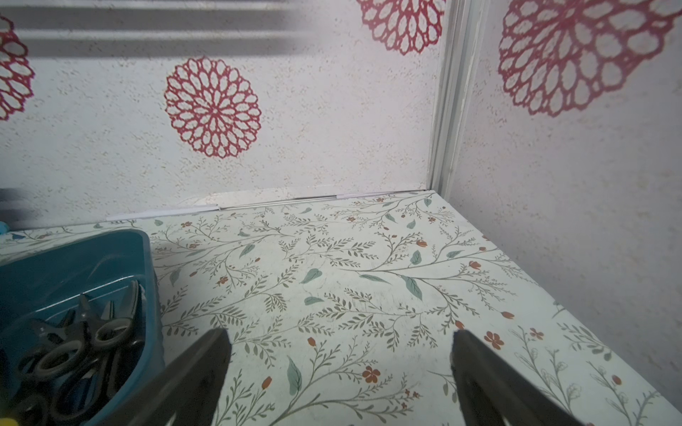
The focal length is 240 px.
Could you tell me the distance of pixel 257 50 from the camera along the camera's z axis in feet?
1.377

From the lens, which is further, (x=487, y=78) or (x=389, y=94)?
(x=389, y=94)

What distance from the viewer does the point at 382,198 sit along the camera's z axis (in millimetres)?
490

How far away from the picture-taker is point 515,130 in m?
0.359

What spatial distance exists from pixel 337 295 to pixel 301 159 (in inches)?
12.30

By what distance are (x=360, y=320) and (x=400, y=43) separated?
1.488ft

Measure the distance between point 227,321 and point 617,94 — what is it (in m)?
0.463

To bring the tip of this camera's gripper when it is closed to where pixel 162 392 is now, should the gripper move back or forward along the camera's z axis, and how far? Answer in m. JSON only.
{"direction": "back", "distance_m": 0.030}

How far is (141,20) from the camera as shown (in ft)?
1.236

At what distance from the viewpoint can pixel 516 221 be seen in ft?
1.208

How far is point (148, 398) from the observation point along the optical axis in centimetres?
6.3

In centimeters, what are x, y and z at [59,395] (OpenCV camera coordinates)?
(-22.3, 14.0, 19.1)

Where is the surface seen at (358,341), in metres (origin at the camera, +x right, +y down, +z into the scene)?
(0.021, 0.124, 0.239)

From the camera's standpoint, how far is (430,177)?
562 mm

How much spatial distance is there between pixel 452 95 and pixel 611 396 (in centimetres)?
44.7

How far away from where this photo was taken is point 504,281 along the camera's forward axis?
298mm

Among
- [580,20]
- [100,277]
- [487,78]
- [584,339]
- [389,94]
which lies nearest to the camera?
[584,339]

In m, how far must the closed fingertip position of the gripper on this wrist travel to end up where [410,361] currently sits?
0.164

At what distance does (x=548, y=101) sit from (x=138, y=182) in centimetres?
70.4

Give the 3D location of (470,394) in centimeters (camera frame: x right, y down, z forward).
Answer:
(4.8, 6.3, 8.6)

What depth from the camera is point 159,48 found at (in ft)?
1.303

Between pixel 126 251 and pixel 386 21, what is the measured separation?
540 millimetres

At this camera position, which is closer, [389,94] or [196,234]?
[196,234]

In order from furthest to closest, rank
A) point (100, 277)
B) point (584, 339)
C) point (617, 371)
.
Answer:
point (100, 277) > point (584, 339) > point (617, 371)

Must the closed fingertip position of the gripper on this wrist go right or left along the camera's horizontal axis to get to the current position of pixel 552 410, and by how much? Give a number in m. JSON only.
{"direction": "right", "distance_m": 0.053}

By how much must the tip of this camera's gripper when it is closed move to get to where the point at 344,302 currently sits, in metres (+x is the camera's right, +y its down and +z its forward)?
(0.008, 0.051, 0.184)

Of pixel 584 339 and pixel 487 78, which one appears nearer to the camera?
pixel 584 339
